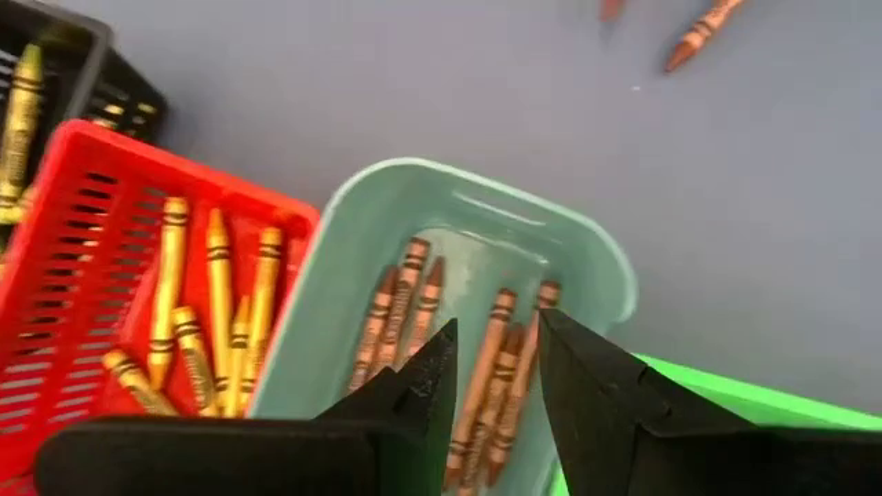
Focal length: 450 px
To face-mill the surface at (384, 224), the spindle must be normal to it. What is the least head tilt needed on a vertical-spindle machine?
79°

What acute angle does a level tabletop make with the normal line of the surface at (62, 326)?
10°

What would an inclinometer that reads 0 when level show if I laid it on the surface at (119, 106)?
78°

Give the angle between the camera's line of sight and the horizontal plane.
81°

